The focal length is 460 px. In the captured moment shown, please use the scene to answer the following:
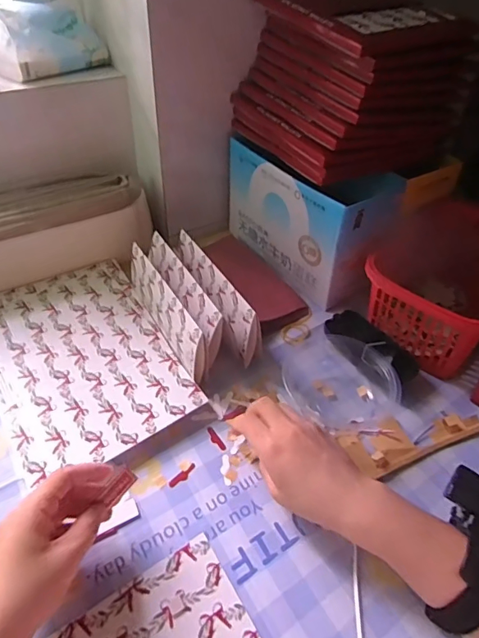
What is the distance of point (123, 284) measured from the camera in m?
0.60

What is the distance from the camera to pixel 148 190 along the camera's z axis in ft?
2.19

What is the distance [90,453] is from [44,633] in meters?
0.13

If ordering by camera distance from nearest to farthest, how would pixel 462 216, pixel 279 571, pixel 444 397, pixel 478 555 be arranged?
pixel 478 555 < pixel 279 571 < pixel 444 397 < pixel 462 216

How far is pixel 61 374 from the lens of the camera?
501mm

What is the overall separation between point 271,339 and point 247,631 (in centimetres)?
28.1

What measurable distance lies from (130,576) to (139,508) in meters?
0.05

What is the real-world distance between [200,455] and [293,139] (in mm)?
358

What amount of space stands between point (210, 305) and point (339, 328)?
162mm

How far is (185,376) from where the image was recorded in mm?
503

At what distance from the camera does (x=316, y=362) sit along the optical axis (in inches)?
21.44

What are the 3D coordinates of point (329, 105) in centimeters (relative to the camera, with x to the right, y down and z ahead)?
(10.0, -23.9, 48.1)

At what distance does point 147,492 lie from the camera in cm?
43.5

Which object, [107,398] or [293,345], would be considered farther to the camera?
[293,345]

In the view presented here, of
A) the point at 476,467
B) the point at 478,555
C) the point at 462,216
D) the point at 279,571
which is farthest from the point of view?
the point at 462,216

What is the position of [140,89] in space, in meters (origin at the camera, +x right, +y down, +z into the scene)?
(-0.127, -0.296, 0.556)

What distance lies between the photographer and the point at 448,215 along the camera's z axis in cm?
60.6

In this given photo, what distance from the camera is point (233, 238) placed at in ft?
2.31

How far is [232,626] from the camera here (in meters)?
0.37

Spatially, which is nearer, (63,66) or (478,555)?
(478,555)

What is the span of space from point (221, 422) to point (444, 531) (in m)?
0.22

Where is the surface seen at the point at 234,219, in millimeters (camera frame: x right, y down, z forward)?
(-7, -157, 691)

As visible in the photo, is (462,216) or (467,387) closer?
(467,387)
